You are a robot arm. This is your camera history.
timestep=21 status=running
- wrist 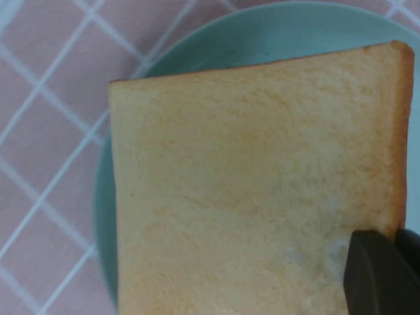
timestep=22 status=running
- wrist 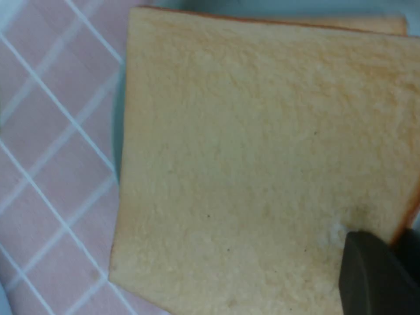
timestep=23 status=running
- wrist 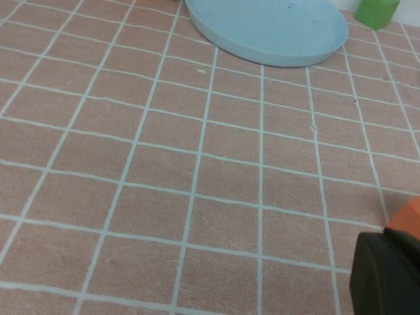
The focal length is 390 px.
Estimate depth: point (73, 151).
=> 0.287 m or so.
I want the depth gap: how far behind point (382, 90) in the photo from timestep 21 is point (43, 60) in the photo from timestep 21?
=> Looks like 0.132 m.
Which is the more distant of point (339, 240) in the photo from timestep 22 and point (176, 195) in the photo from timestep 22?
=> Point (176, 195) in the photo from timestep 22 is farther.
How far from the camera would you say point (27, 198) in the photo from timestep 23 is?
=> Estimated at 0.254 m.
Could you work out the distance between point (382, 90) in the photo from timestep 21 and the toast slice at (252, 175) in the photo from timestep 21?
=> Close to 0.042 m.
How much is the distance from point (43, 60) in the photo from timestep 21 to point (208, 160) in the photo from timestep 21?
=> Close to 0.154 m.
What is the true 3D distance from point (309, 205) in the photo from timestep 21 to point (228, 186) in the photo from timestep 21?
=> I get 0.024 m.
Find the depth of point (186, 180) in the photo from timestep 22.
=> 0.127 m.
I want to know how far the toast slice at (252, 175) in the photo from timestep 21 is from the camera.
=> Depth: 0.115 m.
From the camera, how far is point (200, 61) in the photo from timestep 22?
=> It's about 0.116 m away.
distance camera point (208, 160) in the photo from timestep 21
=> 0.120 m or so.
